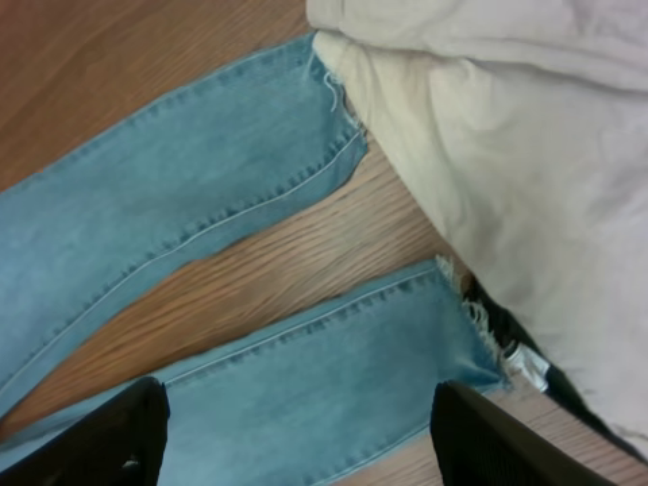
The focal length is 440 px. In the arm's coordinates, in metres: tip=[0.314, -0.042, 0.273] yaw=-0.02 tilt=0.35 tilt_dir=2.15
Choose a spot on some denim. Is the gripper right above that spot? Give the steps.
Denim: at (240, 147)
Where the gripper would land: (368, 237)
Gap right in the image ≈ -0.114 m
Gap up in the image ≈ 0.075 m
Image right, in the arm's axes = (cos(yaw), sin(yaw)) = (cos(-0.02), sin(-0.02)) = (1.000, -0.020)
Image up, in the arm's axes = (-sin(yaw), cos(yaw)) = (0.020, 1.000)
Move = gap right × image right + gap up × image up = -0.114 × (1.000, -0.020) + 0.075 × (0.020, 1.000) = (-0.113, 0.077) m
Target = tip + move = (0.314, -0.042) + (-0.113, 0.077) = (0.201, 0.035) m
Distance to move = √((-0.113)² + 0.077²) = 0.137 m
Lined up (within 0.02 m)? 0.137 ≥ 0.02, so no
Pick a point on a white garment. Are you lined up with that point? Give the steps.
White garment: at (543, 107)
Where the gripper would land: (368, 237)
Gap right in the image ≈ 0.119 m
Gap up in the image ≈ 0.099 m
Image right, in the arm's axes = (cos(yaw), sin(yaw)) = (cos(-0.02), sin(-0.02)) = (1.000, -0.020)
Image up, in the arm's axes = (-sin(yaw), cos(yaw)) = (0.020, 1.000)
Move = gap right × image right + gap up × image up = 0.119 × (1.000, -0.020) + 0.099 × (0.020, 1.000) = (0.121, 0.097) m
Target = tip + move = (0.314, -0.042) + (0.121, 0.097) = (0.435, 0.055) m
Distance to move = √(0.121² + 0.097²) = 0.155 m
Lined up (within 0.02 m)? 0.155 ≥ 0.02, so no
